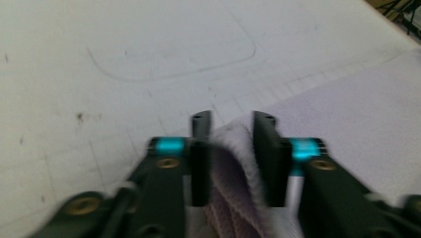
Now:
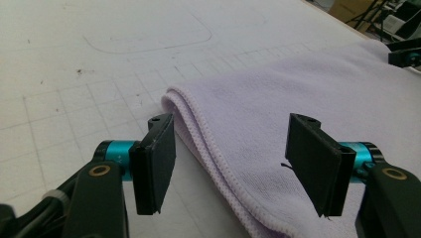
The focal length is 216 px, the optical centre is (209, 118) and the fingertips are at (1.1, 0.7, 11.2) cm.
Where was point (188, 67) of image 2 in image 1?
[229, 106]
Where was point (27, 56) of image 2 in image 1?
[2, 87]
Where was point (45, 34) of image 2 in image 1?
[32, 44]
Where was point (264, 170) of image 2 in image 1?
out of view
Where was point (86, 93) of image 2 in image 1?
[90, 161]
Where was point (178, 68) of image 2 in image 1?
[217, 109]
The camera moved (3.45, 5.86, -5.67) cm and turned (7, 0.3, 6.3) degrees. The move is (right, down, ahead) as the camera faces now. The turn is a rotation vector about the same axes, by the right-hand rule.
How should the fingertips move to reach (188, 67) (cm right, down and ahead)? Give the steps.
Same point in image 1: (229, 106)
Lens distortion: small
Corrected for the turn = (229, 106) rotated by (-7, -0.3, -6.3) degrees = (228, 130)
Disparity in y = 130 - 67 = 63 px
Pixels from centre = 130 - 118 = 12 px
Depth = (focal length · move down - pixels from centre · move ahead) / disparity = (216 · 5.86 - 12 · (-5.67)) / 63 = (1265.76 - (-68.04)) / 63 = 1333.8 / 63 = 21.2 cm
Right of the camera = (x - centre x) · depth / focal length = (188 - 209) · 21.2 / 216 = -2.1 cm
Down from the camera = (y - centre y) · depth / focal length = (67 - 118) · 21.2 / 216 = -5.0 cm
Offset = (right, down, depth) - fingertips = (-2.1, -5.0, 21.2) - (1.1, 0.7, 11.2) = (-3.2, -5.7, 10.0) cm
Between the fingers? no
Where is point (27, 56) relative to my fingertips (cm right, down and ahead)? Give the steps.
Same point in image 1: (2, 87)
Lens distortion: small
Corrected for the turn = (2, 87) rotated by (-7, -0.3, -6.3) degrees = (0, 136)
Disparity in y = 136 - 56 = 80 px
Pixels from centre = 136 - 118 = 18 px
Depth = (focal length · move down - pixels from centre · move ahead) / disparity = (216 · 5.86 - 18 · (-5.67)) / 80 = (1265.76 - (-102.06)) / 80 = 1367.82 / 80 = 17.1 cm
Right of the camera ≈ -14.6 cm
Down from the camera ≈ -5.0 cm
Offset = (right, down, depth) - fingertips = (-14.6, -5.0, 17.1) - (1.1, 0.7, 11.2) = (-15.7, -5.7, 5.9) cm
Between the fingers? no
